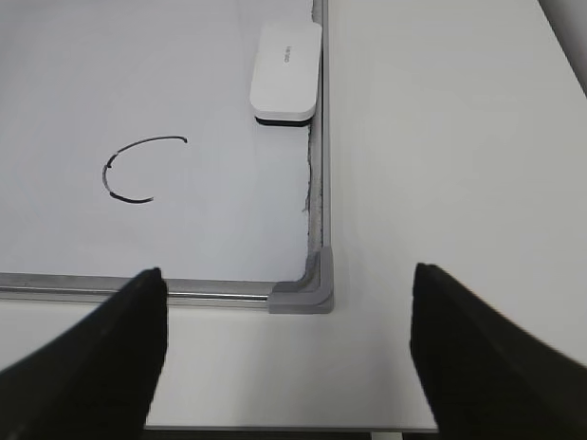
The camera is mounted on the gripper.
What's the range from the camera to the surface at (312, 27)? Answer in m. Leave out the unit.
0.482

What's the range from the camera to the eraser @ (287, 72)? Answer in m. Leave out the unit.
0.444

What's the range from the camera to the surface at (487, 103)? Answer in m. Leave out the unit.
0.452

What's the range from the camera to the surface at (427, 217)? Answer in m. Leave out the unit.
0.385

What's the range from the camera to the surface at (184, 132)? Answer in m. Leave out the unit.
0.430

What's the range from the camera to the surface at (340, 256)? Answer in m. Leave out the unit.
0.367

